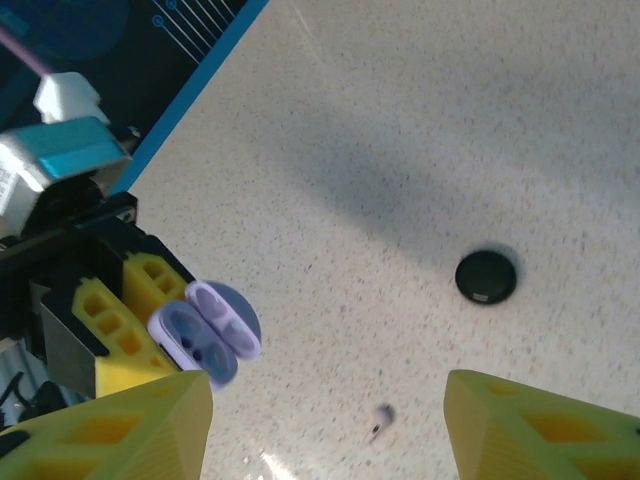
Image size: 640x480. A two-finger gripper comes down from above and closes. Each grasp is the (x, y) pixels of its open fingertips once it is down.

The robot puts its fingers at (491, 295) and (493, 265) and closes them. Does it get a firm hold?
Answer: No

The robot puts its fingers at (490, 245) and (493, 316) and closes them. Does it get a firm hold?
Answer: Yes

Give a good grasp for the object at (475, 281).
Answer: [[446, 290], [527, 269]]

